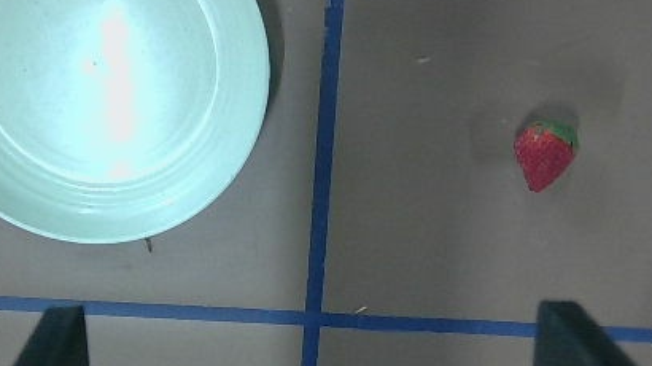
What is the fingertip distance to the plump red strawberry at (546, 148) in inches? Measured at the fingertips, my distance to the plump red strawberry at (546, 148) is 11.0 inches.
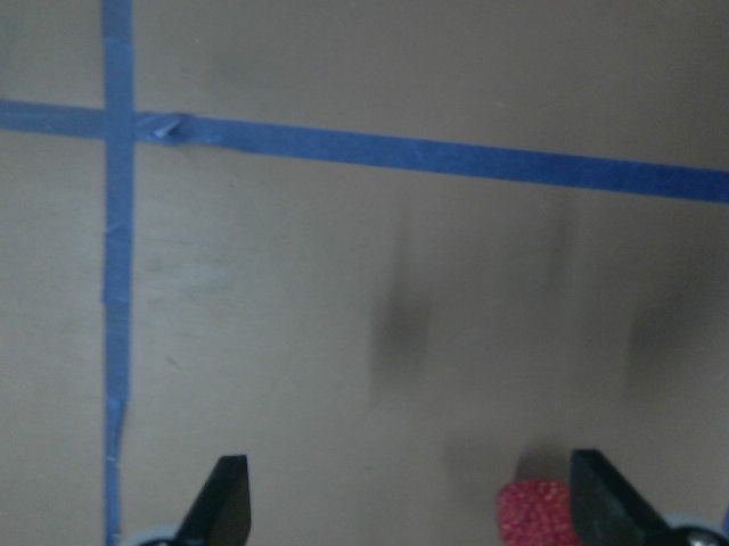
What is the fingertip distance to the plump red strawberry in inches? Measured at the fingertips, my distance to the plump red strawberry is 2.0 inches.
